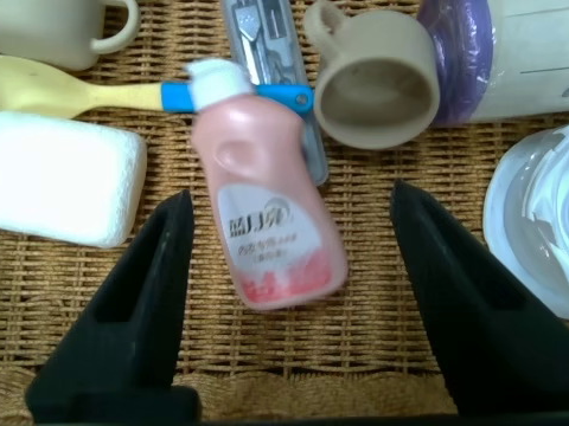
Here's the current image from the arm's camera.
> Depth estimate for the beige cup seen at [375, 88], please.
17.7cm or so.
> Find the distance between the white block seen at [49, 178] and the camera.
Estimated at 17.9cm.
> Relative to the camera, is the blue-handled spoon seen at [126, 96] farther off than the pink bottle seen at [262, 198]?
yep
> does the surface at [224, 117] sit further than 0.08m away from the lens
yep
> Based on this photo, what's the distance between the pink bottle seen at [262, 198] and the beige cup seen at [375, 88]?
Estimated: 7.3cm.
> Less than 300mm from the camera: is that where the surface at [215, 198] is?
yep
